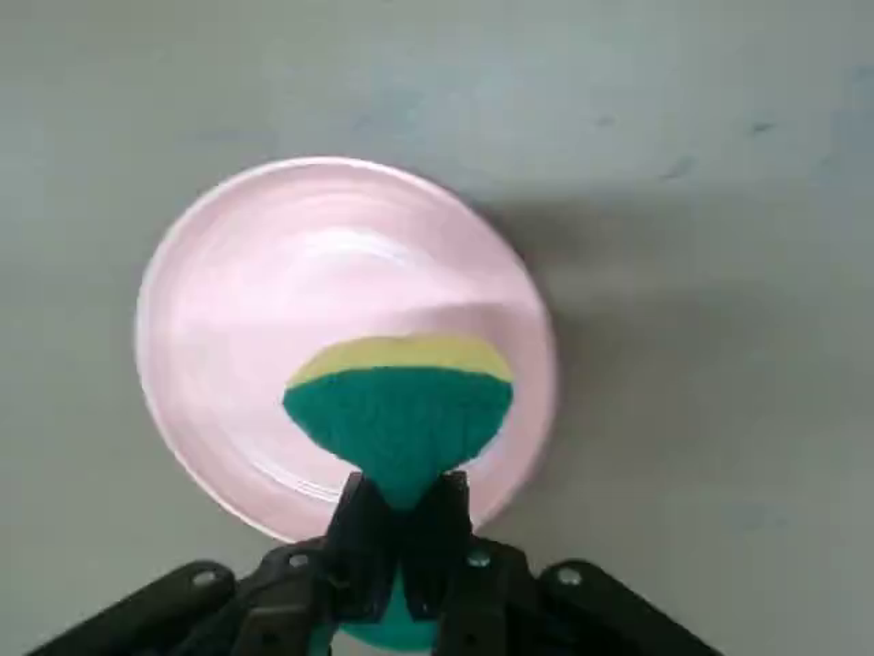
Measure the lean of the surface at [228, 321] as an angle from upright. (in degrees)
About 78 degrees.

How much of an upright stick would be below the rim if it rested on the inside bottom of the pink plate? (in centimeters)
About 2.1 centimetres.

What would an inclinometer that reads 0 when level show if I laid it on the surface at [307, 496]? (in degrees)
About 21 degrees.

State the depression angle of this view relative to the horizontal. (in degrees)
About 72 degrees.

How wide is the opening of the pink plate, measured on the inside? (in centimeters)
About 19.1 centimetres.

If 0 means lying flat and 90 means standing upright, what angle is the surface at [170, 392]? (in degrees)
About 32 degrees.

